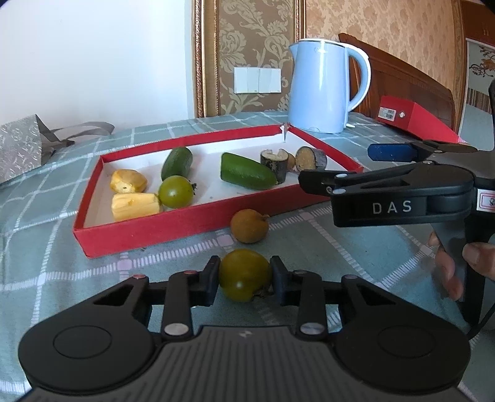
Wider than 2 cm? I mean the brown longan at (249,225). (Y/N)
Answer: Y
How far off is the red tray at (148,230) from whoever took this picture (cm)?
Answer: The red tray at (148,230) sits about 17.9 cm away.
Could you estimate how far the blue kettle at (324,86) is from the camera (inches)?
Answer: Roughly 18.4 in from the viewpoint.
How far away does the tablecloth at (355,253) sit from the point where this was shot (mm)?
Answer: Around 187 mm.
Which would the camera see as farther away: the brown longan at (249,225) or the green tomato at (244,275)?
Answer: The more distant is the brown longan.
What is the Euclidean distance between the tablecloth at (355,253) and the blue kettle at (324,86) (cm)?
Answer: I get 43.5 cm.
